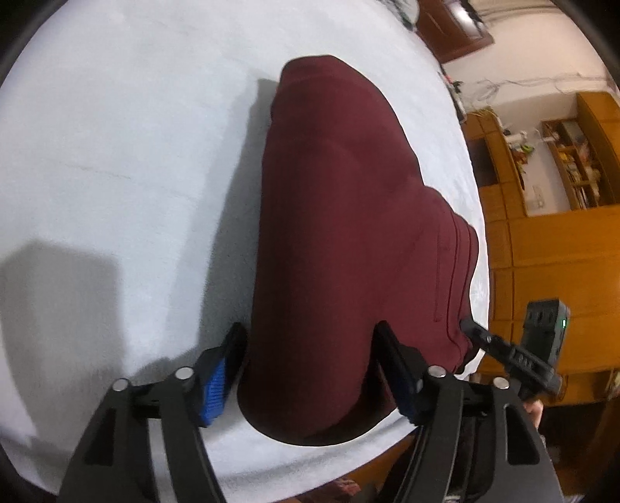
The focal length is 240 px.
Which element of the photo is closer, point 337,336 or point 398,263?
point 337,336

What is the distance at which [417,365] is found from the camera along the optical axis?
7.8 centimetres

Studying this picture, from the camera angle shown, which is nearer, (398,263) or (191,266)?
(191,266)

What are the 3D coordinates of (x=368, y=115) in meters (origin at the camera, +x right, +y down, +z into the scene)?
(0.034, -0.085, 0.116)

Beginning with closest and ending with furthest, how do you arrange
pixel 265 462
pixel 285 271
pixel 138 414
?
pixel 138 414 < pixel 285 271 < pixel 265 462

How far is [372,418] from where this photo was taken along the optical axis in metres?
0.09

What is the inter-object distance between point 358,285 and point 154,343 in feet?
0.32

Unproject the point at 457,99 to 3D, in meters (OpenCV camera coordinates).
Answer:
(1.128, -1.241, 1.223)

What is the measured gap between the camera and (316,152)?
0.10 meters

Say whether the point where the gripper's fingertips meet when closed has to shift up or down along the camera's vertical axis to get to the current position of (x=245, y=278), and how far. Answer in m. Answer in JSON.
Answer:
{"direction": "up", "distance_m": 0.027}

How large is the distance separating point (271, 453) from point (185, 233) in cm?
14.0

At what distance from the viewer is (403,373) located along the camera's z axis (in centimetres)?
7.6

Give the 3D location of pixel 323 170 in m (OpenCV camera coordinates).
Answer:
(0.006, -0.039, 0.096)

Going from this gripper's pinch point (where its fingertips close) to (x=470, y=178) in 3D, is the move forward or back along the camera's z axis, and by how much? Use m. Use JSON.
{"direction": "forward", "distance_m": 0.518}

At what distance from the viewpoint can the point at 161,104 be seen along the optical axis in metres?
0.09

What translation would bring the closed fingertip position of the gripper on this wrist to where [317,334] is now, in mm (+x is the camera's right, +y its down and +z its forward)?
(4, -9, -47)

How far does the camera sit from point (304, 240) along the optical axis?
92mm

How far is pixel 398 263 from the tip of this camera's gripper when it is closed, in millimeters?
66

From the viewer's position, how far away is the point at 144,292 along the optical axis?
0.09 metres

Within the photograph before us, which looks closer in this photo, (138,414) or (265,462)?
(138,414)

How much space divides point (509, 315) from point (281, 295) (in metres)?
1.69

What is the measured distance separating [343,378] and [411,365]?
2.6 cm

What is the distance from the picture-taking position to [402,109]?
1.098ft

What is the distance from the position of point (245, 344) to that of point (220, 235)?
0.186ft

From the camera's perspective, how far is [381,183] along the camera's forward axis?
0.13 metres

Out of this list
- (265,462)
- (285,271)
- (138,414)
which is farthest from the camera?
(265,462)

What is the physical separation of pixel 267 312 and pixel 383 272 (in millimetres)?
69
